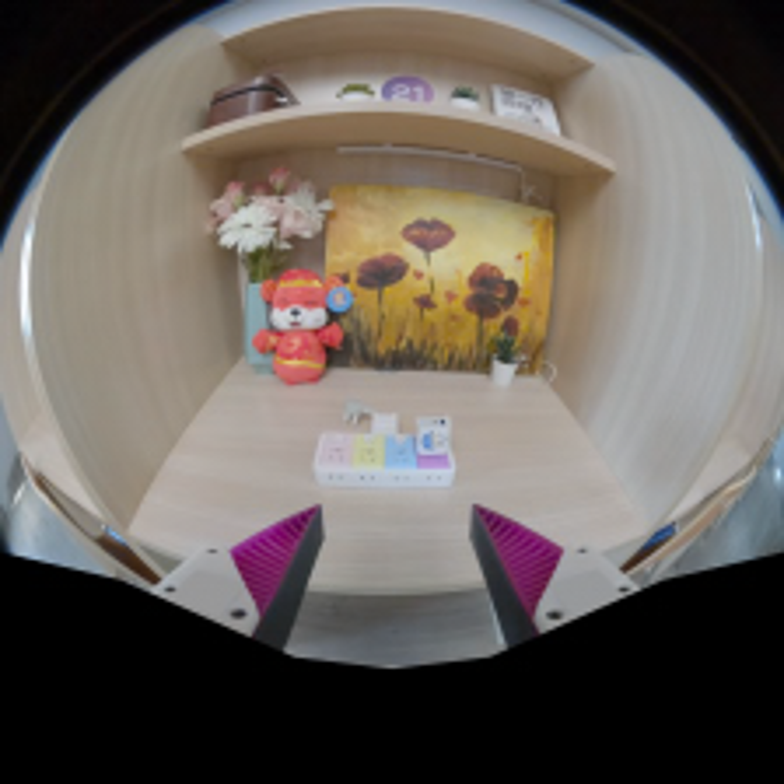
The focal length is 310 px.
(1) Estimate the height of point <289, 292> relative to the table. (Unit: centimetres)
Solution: About 18.6 centimetres
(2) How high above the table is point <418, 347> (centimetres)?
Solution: About 5.6 centimetres
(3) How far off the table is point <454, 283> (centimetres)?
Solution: About 19.5 centimetres
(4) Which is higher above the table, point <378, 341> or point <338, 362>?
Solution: Point <378, 341>
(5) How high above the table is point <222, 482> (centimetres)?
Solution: About 0.0 centimetres
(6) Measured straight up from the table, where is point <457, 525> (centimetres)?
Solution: About 0.0 centimetres
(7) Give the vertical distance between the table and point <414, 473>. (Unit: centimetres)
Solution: About 3.3 centimetres
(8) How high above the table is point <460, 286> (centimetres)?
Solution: About 19.0 centimetres
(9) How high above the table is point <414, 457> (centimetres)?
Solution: About 4.1 centimetres
